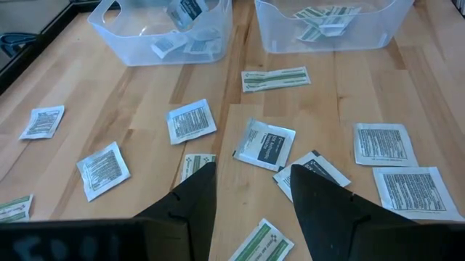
Please tell me if, in the camera image, the end effector must shift up or down to be aimed at the green-bordered strip @ column 248, row 250.
Shift down.
Which way is the white packet @ column 104, row 170 from the fingertips, left or right, and how far?
It's 16.3 cm to the left.
Given the gripper's current pointing direction, how far ahead of the fingertips is the green-bordered strip @ column 248, row 250?
Around 6.0 cm to go.
Find: distance between gripper tips and the green-and-white strip @ column 267, row 246.
Looks like 12.5 cm.
